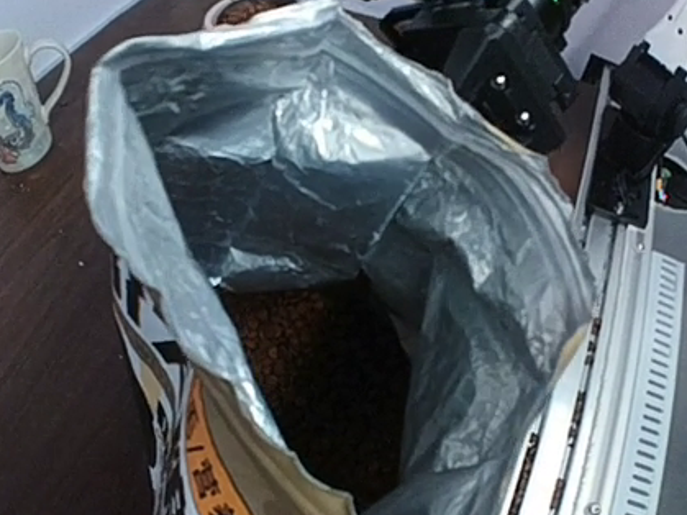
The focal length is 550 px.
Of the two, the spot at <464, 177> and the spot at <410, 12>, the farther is the spot at <410, 12>.
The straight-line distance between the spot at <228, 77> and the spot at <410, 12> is 13 centimeters.
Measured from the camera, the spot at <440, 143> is 19 centimeters away.
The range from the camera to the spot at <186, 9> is 76 centimeters.
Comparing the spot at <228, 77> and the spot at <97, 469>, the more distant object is the spot at <97, 469>.
